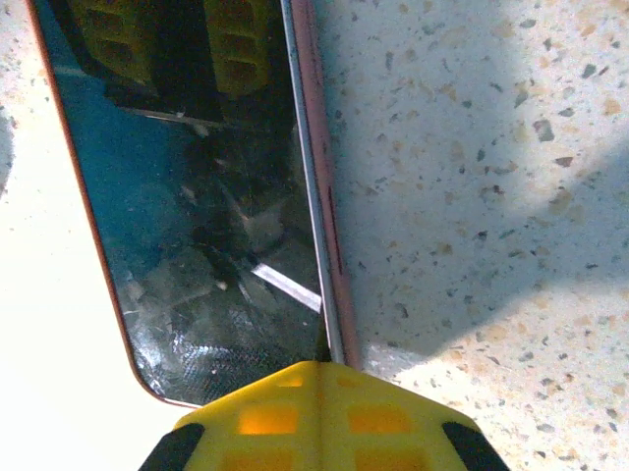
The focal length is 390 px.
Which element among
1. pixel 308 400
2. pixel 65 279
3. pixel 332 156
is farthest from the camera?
pixel 65 279

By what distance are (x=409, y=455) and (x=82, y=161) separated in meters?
0.107

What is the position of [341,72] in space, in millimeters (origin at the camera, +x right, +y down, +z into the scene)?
(6, -38, 88)

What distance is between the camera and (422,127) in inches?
3.38

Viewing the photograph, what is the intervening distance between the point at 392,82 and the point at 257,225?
4.5 cm

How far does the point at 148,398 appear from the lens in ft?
0.457

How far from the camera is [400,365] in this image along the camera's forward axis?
0.104 m

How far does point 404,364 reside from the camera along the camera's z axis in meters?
0.103

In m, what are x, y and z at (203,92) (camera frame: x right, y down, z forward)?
(-0.026, -0.034, 0.088)

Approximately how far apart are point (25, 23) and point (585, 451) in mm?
191

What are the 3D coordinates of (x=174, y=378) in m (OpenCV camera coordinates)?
(-0.042, 0.042, 0.115)

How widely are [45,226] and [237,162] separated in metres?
0.086

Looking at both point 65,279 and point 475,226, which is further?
point 65,279

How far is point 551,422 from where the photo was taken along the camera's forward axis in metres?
0.095

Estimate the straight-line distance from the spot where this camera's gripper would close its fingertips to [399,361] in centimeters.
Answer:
2.4

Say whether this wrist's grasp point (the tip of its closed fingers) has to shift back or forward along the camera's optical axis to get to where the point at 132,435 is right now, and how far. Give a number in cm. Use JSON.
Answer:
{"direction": "forward", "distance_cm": 5.5}

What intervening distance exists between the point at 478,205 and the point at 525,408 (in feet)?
0.177

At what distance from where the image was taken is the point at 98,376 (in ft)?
0.475

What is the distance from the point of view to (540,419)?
96 millimetres

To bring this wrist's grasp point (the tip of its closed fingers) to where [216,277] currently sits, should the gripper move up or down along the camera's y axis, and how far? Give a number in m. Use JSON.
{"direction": "up", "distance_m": 0.025}

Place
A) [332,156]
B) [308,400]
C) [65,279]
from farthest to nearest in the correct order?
[65,279] > [332,156] > [308,400]

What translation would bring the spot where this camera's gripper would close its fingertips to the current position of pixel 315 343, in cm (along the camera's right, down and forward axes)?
(-0.1, -0.8, 0.4)

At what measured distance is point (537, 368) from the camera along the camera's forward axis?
0.093 metres

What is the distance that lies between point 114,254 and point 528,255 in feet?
0.356

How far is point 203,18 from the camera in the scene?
0.273 ft

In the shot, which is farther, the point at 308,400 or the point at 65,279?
the point at 65,279

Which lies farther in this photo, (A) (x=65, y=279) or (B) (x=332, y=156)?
(A) (x=65, y=279)
